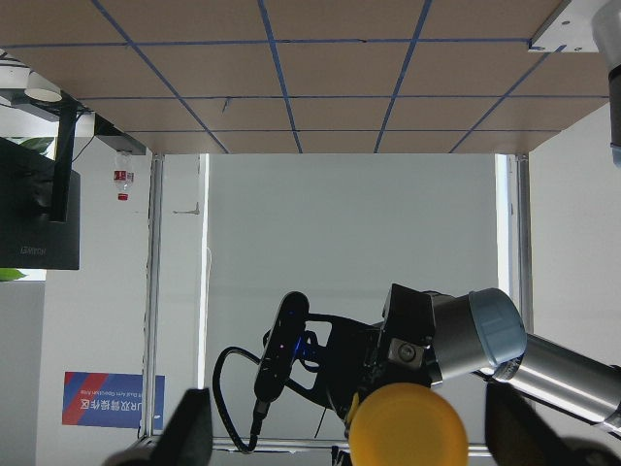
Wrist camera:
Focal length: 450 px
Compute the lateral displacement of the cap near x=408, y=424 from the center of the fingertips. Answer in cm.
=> 2.7 cm to the right.
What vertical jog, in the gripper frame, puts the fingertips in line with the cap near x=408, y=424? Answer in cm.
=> 2.2 cm down.
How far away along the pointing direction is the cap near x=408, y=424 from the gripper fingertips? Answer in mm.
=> 20 mm.
